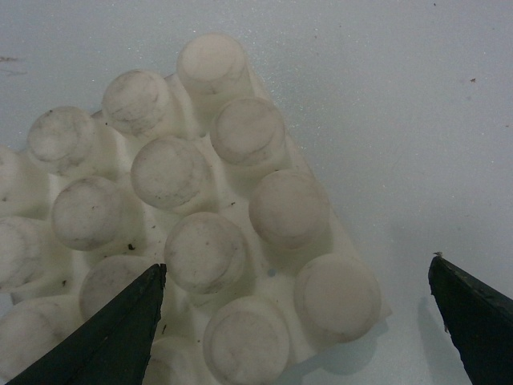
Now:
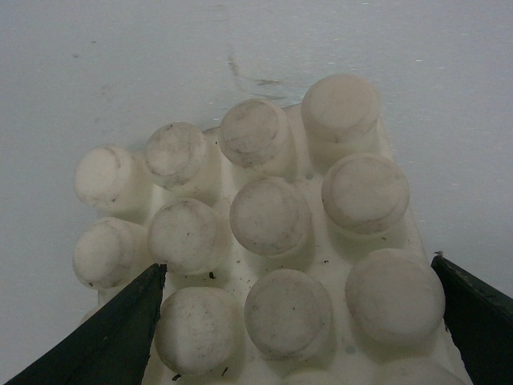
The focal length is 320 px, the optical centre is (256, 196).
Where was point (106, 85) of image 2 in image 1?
out of view
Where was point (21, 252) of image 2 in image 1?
out of view
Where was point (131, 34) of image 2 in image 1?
out of view
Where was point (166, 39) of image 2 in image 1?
out of view
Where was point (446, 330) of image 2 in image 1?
on the gripper
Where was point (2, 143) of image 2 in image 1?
out of view
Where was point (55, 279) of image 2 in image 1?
out of view
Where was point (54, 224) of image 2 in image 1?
out of view
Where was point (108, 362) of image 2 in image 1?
on the gripper
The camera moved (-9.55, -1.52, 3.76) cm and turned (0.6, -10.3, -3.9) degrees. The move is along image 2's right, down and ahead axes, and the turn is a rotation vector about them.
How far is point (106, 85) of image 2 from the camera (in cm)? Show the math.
Match in image 1: out of view, so can't triangulate
Depth by eye ≈ 17.2 cm
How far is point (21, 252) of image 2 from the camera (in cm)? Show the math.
Match in image 1: out of view, so can't triangulate
Depth by eye ≈ 16.0 cm
